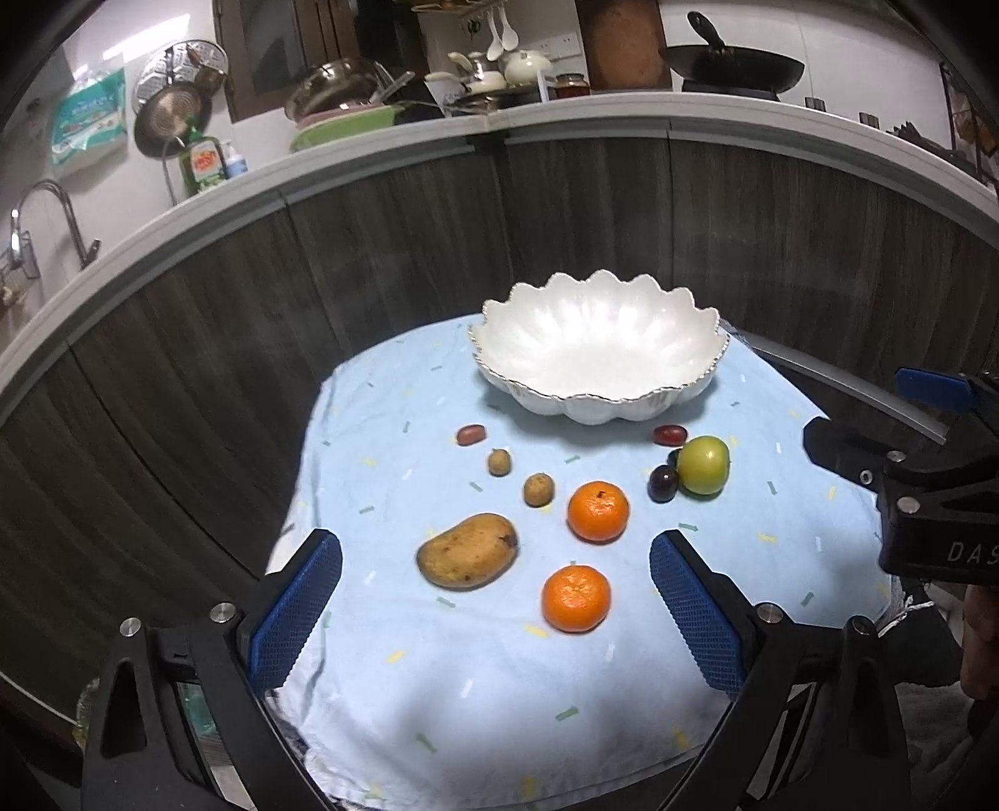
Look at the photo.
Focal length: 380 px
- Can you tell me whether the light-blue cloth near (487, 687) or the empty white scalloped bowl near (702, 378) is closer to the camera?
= light-blue cloth
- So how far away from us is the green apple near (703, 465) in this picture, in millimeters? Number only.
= 264
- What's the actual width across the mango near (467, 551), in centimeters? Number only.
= 4.9
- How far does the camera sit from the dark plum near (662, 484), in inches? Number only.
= 11.1
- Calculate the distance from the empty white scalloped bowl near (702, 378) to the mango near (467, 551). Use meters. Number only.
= 0.242
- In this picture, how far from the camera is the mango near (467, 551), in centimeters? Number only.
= 25.4
